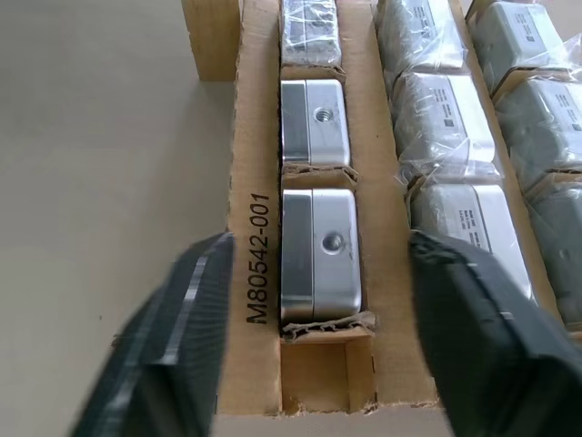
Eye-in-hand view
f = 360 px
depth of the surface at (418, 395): 99 mm
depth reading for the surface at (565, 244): 114 mm
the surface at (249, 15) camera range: 161 mm
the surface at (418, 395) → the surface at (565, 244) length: 68 mm
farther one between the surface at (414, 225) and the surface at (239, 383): the surface at (414, 225)
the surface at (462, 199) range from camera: 111 mm
